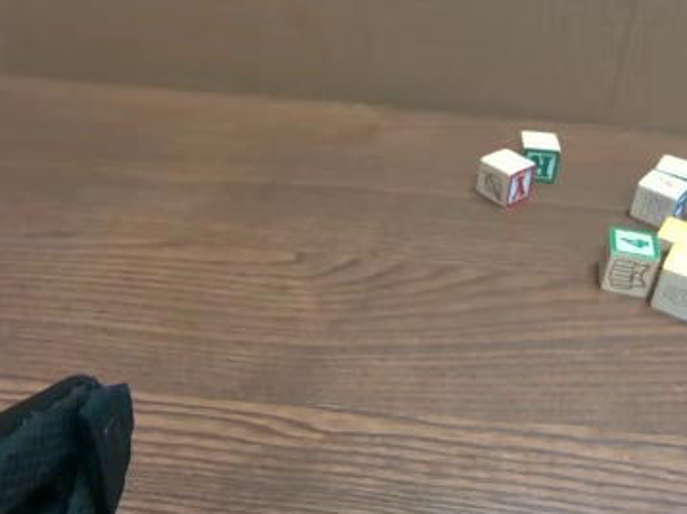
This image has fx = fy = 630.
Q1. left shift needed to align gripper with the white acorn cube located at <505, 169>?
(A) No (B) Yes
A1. A

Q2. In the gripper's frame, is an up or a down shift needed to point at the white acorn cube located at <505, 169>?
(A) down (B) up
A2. A

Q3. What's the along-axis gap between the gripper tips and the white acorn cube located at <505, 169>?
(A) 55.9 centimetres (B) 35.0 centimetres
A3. B

